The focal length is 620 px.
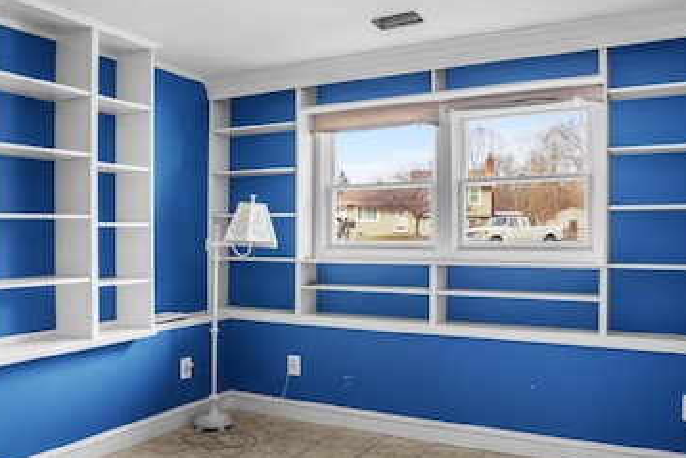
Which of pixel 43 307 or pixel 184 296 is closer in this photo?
pixel 43 307

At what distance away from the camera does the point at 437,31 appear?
3699 mm

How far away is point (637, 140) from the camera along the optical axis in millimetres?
3543

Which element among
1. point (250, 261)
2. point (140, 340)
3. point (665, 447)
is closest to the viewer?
point (665, 447)

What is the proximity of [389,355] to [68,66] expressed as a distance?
2.64 m

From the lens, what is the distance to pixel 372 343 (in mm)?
4166

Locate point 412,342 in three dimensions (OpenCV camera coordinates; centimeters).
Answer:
(46, 74, 404)

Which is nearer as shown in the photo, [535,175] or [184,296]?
[535,175]

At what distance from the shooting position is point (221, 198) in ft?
16.0

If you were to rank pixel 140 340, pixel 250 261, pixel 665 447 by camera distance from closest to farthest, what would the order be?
pixel 665 447, pixel 140 340, pixel 250 261

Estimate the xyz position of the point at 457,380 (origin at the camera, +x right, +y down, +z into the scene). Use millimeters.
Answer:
(717, 952, 3892)

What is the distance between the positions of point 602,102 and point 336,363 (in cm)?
237

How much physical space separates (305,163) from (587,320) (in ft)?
7.18

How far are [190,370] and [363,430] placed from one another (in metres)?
1.28

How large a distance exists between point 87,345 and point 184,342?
0.95 metres

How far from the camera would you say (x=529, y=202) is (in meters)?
3.90

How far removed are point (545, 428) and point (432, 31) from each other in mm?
2439

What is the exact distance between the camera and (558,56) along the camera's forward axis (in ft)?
12.3

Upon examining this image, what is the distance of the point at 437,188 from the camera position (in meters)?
4.15

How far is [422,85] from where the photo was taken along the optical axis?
420 centimetres

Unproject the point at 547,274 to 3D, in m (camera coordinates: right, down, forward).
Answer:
(1.25, 0.28, 3.79)

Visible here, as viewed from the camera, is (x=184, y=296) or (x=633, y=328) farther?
(x=184, y=296)

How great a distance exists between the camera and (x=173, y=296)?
445cm
